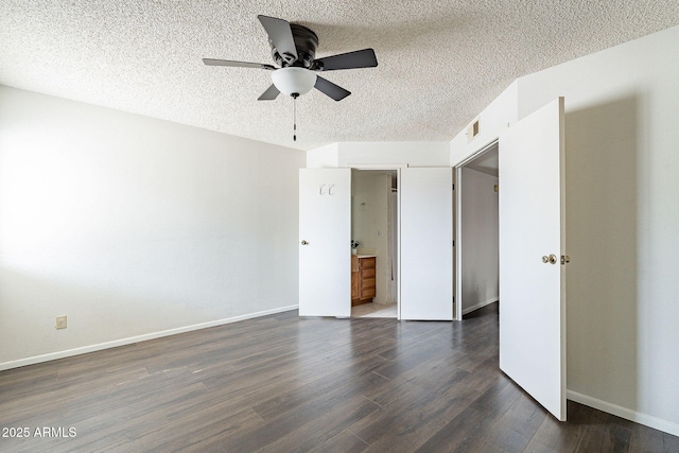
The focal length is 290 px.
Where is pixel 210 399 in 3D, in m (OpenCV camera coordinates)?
(-0.88, 1.19, 1.97)

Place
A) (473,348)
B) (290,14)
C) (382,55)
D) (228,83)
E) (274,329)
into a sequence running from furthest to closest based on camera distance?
(274,329), (473,348), (228,83), (382,55), (290,14)

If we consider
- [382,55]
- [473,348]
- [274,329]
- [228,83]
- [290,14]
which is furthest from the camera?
[274,329]

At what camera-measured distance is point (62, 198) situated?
8.64ft

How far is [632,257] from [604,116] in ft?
2.96

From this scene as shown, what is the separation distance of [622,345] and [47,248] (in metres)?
4.47

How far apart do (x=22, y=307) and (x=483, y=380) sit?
12.7ft

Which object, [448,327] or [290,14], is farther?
[448,327]

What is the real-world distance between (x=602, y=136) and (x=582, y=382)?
1.63 meters

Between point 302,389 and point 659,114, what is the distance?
9.22 ft

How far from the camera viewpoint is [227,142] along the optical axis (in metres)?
3.66

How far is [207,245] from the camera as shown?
350 cm

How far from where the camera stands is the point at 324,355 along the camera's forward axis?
2.64m

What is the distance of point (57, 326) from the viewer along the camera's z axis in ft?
8.58

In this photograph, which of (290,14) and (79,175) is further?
(79,175)

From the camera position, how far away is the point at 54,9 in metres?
1.54

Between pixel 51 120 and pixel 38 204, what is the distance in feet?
2.51

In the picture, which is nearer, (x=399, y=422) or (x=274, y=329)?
(x=399, y=422)

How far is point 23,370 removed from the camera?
2.40 m

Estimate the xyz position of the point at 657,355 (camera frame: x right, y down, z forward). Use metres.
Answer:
(1.82, 0.74, 1.64)

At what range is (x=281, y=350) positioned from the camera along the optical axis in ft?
9.09

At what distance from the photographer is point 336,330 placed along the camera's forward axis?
3330mm

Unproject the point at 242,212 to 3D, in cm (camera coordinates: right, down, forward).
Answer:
(-128, -18, 380)
